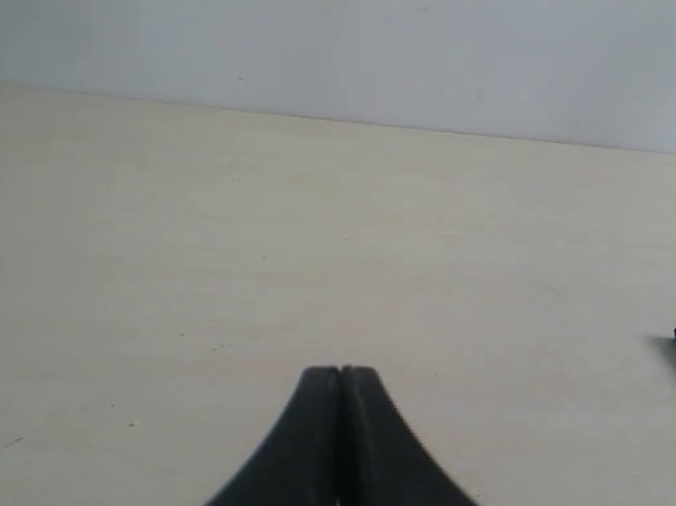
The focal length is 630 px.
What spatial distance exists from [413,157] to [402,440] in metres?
0.558

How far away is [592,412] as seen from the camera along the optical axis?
1.210 feet

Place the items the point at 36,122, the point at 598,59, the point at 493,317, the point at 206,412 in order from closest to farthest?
the point at 206,412 < the point at 493,317 < the point at 36,122 < the point at 598,59

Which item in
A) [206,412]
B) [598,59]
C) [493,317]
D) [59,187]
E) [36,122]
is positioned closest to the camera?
[206,412]

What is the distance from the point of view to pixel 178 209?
1.628ft

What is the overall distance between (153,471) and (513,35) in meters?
0.524

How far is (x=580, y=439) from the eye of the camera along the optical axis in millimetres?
351

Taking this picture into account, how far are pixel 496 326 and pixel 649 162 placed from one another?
37.9cm

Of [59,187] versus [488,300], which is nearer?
[488,300]

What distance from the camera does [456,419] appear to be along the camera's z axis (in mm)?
353

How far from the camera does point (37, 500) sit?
287 mm

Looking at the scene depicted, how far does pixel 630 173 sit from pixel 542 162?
0.301 ft

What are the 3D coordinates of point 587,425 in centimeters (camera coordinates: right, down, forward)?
(14.0, 9.7, 36.0)

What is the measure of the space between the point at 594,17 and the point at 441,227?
11.11 inches

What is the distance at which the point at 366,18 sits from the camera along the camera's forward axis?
613 millimetres

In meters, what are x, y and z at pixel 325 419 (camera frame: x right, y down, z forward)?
(-0.002, 0.025, 0.094)

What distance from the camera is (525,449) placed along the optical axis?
0.341 metres

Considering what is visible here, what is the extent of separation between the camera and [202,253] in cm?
45.4

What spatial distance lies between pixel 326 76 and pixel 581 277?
0.325 meters

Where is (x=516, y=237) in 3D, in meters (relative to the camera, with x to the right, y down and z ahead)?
(0.148, -0.013, 0.524)

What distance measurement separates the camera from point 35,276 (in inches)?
16.24

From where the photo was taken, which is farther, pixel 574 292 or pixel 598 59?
pixel 598 59

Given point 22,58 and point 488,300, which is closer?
point 488,300
